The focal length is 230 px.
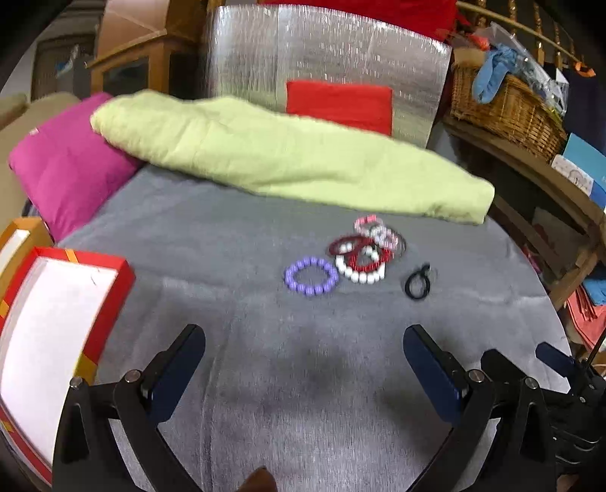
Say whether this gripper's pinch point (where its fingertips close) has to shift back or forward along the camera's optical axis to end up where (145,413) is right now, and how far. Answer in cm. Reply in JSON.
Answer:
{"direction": "back", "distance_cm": 8.5}

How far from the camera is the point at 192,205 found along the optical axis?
0.33 metres

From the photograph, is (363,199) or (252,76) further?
(252,76)

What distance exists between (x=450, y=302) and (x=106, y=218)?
0.52m

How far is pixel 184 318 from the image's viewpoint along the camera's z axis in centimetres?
19.6

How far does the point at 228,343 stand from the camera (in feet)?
0.61

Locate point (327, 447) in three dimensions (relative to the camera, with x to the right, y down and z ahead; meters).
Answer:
(0.019, 0.138, 0.128)

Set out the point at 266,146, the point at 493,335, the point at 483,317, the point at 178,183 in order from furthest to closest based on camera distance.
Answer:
the point at 178,183, the point at 266,146, the point at 483,317, the point at 493,335

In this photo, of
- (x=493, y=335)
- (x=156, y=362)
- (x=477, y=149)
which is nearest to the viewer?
(x=156, y=362)

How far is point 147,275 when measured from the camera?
0.735ft

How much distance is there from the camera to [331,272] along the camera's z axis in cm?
25.7

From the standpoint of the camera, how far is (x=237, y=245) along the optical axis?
0.28 m

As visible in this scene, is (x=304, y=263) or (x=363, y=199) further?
(x=363, y=199)

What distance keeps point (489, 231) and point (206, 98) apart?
3.585 feet

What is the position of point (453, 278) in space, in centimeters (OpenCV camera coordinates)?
(21.6, 2.7, 28.3)

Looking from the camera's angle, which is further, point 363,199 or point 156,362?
point 363,199

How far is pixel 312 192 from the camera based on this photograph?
382 mm

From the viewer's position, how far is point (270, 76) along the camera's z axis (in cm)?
69.3

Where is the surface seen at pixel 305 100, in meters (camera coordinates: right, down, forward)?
(0.011, -0.585, 0.708)

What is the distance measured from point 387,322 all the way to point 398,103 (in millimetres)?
891

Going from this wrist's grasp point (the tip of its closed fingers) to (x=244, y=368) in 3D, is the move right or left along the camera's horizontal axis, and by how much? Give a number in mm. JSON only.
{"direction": "left", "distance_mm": 47}

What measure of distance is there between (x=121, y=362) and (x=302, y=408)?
16.5 centimetres

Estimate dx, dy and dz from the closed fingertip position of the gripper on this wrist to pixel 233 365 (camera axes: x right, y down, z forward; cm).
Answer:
(-5.7, 5.2, 4.2)

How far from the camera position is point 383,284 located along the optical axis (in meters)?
0.26

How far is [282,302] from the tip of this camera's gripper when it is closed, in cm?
9.9

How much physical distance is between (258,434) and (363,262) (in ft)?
0.73

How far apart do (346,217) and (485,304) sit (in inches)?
10.09
